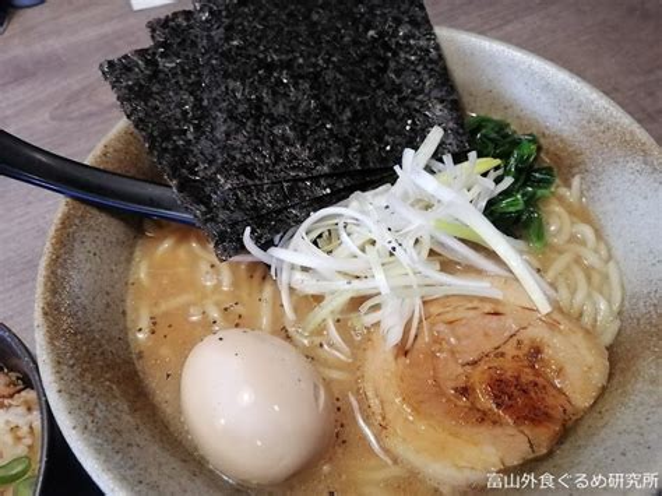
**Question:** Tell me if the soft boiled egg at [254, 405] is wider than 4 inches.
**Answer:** no

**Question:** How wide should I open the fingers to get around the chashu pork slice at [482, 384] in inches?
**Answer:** 3.2 inches

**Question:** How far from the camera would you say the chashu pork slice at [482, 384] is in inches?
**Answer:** 14.2 inches

